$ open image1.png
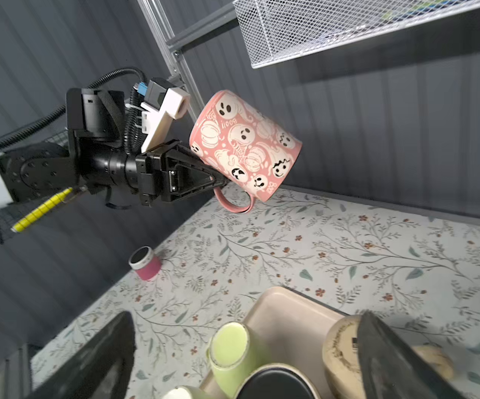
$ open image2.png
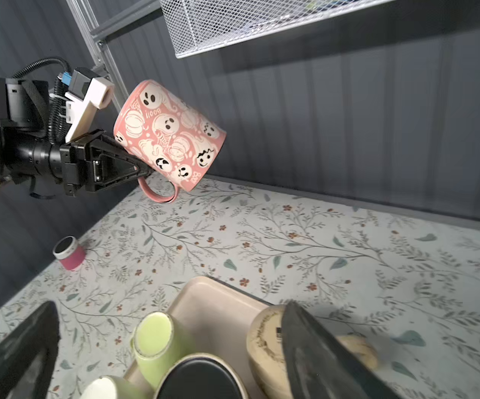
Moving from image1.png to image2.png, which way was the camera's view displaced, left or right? right
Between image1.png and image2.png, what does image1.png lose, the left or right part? right
